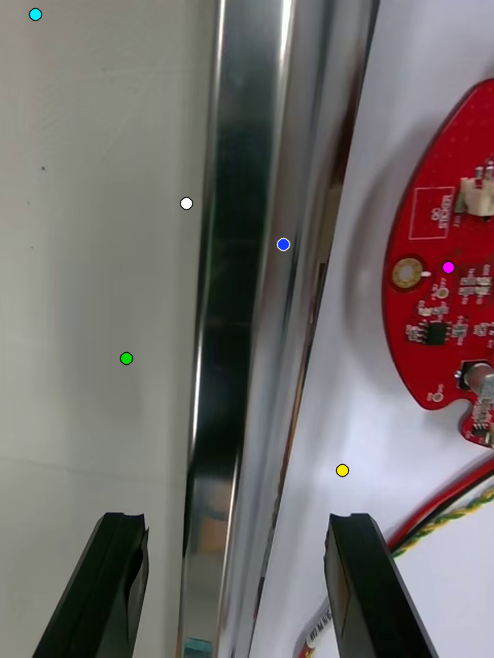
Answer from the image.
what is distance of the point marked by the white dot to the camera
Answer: The point marked by the white dot sits about 0.094 m away.
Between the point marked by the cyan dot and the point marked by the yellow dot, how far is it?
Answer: Roughly 0.132 m in a straight line.
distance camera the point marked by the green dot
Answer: The point marked by the green dot sits about 0.112 m away.
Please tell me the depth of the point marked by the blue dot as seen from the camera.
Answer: Maybe 0.069 m.
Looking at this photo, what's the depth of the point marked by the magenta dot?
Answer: Somewhere near 0.078 m.
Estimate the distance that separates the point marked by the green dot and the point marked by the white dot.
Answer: It's about 0.045 m.
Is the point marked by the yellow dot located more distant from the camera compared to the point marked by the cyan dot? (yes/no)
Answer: yes
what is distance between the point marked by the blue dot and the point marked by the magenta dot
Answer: It's about 0.034 m.
